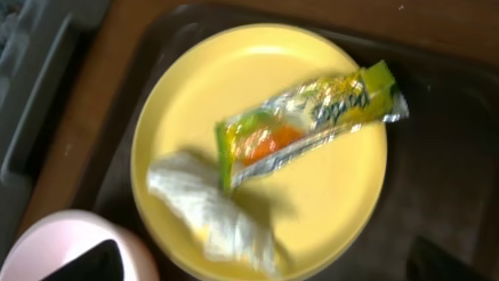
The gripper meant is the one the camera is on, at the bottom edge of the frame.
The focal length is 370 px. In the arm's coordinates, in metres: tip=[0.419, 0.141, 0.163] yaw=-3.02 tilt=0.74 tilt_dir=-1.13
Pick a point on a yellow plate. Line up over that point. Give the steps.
Yellow plate: at (314, 199)
Where the gripper would land: (323, 251)
Gap right in the picture ≈ -0.007 m
Gap up in the picture ≈ 0.034 m
Picture right, in the arm's axes = (cos(yaw), sin(yaw)) = (cos(-3.02), sin(-3.02)) = (-0.993, -0.121)
Picture up, in the arm's axes = (-sin(yaw), cos(yaw)) = (0.121, -0.993)
Move = gap right × picture right + gap up × picture up = -0.007 × (-0.993, -0.121) + 0.034 × (0.121, -0.993) = (0.011, -0.033) m
Goal = tip + move = (0.419, 0.141) + (0.011, -0.033) = (0.430, 0.108) m
Length of the move = √(0.011² + (-0.033)²) = 0.035 m
Lined up already (within 0.02 m)? 0.035 ≥ 0.02, so no
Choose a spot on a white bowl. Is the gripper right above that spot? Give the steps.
White bowl: at (71, 230)
Where the gripper would land: (323, 251)
Gap right in the picture ≈ -0.175 m
Gap up in the picture ≈ 0.012 m
Picture right, in the arm's axes = (cos(yaw), sin(yaw)) = (cos(-3.02), sin(-3.02)) = (-0.993, -0.121)
Picture up, in the arm's axes = (-sin(yaw), cos(yaw)) = (0.121, -0.993)
Move = gap right × picture right + gap up × picture up = -0.175 × (-0.993, -0.121) + 0.012 × (0.121, -0.993) = (0.175, 0.009) m
Goal = tip + move = (0.419, 0.141) + (0.175, 0.009) = (0.594, 0.150) m
Length of the move = √(0.175² + 0.009²) = 0.175 m
Lined up (within 0.02 m)? 0.175 ≥ 0.02, so no
